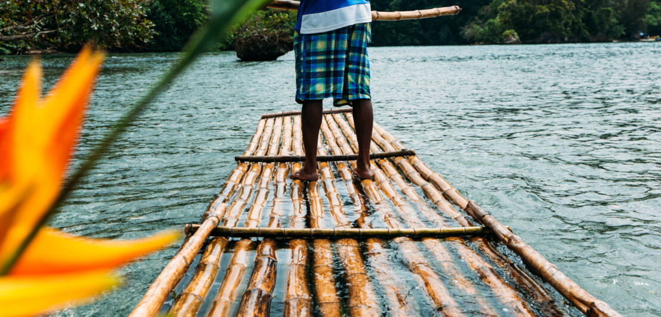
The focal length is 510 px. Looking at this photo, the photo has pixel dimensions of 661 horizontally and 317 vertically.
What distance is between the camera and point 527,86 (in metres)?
11.4

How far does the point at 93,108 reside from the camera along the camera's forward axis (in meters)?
8.05

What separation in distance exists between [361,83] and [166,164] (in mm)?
1963

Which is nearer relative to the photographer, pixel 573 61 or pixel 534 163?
pixel 534 163

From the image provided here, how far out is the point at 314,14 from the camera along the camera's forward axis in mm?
2789

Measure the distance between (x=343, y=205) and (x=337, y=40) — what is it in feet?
3.02

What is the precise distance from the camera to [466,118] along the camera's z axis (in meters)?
6.81

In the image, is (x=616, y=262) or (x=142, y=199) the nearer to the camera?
(x=616, y=262)

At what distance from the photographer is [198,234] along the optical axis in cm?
206

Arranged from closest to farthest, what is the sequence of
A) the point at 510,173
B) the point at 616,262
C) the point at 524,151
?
the point at 616,262, the point at 510,173, the point at 524,151

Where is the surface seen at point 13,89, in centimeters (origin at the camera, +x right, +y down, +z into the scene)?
(-620, -135, 991)

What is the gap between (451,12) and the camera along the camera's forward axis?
3.74 meters

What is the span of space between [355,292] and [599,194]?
7.27 ft

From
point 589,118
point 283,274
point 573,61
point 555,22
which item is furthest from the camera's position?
point 555,22

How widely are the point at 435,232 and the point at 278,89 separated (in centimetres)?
921

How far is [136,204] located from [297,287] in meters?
1.66

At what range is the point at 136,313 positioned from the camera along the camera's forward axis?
1338mm

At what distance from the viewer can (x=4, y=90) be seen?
391 inches

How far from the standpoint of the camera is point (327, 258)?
6.52 ft

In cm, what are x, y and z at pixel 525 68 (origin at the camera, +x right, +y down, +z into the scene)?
(686, -317, 1780)

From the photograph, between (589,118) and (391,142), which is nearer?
(391,142)

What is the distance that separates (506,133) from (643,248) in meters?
3.36

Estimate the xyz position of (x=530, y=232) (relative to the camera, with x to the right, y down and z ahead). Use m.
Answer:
(1.01, 0.38, 2.58)
